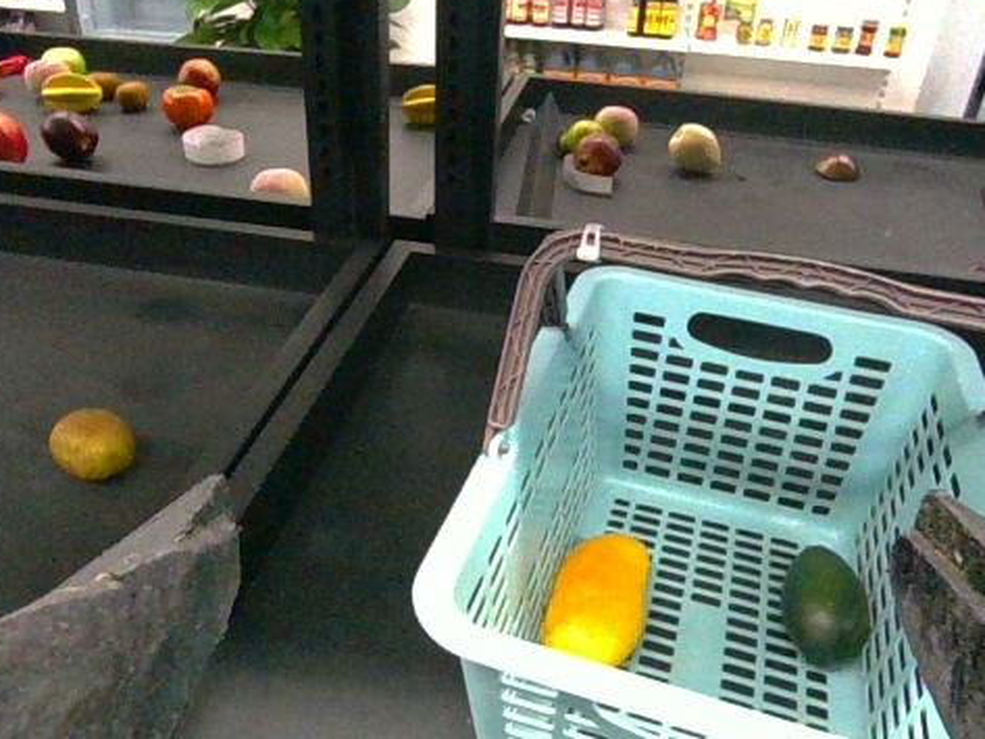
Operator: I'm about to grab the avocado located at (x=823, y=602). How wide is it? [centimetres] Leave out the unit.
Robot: 6.0
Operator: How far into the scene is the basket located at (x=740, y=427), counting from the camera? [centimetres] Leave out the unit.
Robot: 68.1
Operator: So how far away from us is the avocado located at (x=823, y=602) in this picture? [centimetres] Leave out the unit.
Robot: 57.4
